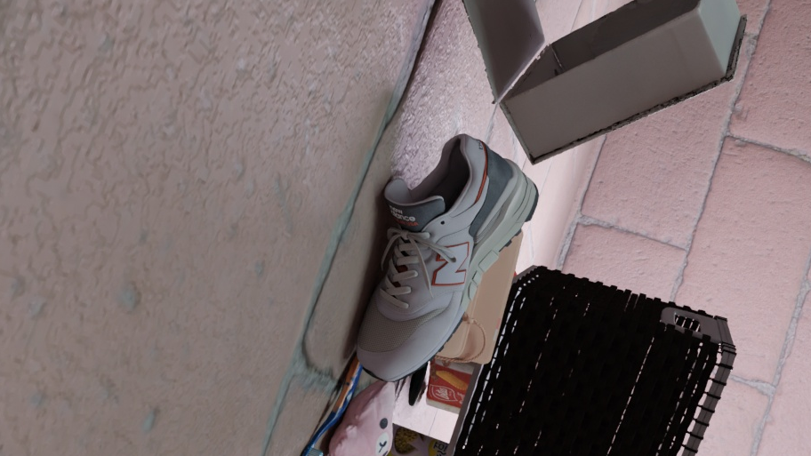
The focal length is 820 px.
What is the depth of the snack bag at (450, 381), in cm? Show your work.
Edges: (454, 362), (440, 408)
Real size ≈ 6.7 cm
Size in pixels = sqrt((454 - 440)^2 + (408 - 362)^2) = 48 px
Depth = focal length * real size / size in pixels = 820 * 6.7 / 48 = 114.5 cm
